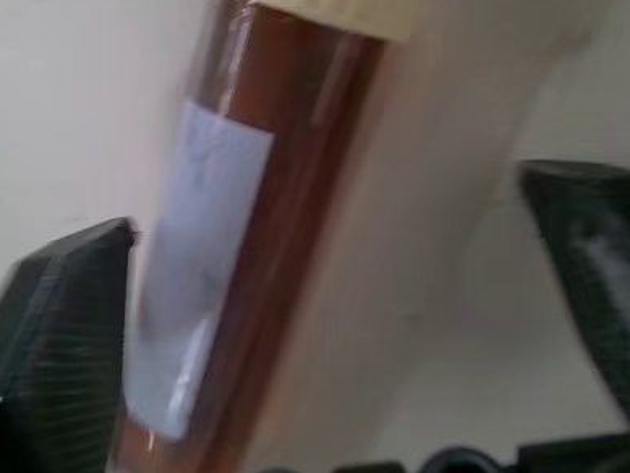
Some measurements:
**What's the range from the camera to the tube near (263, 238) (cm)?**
Roughly 9.6 centimetres

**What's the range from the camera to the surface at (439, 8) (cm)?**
Roughly 10.3 centimetres

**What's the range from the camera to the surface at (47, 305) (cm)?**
Roughly 7.2 centimetres

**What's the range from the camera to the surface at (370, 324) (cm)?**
Roughly 11.7 centimetres

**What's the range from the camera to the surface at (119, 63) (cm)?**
Roughly 12.3 centimetres

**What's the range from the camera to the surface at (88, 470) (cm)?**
Roughly 7.7 centimetres

